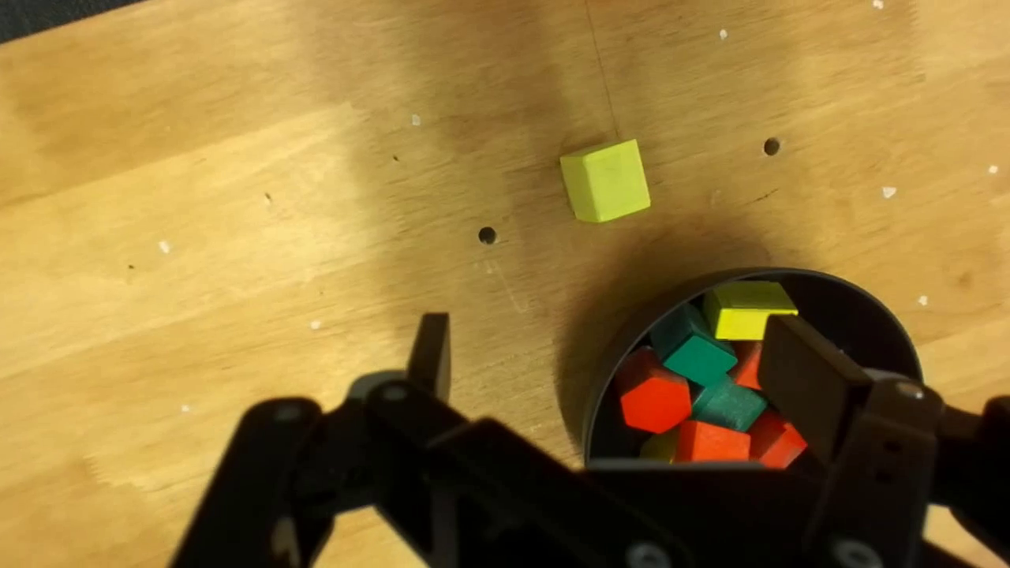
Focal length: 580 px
The real-world width of the pale yellow-green cube near x=611, y=182 is close to 0.04 meters.
As the crow flies, the yellow cube near x=746, y=315 to the red cube near x=656, y=405 is 0.06 meters.
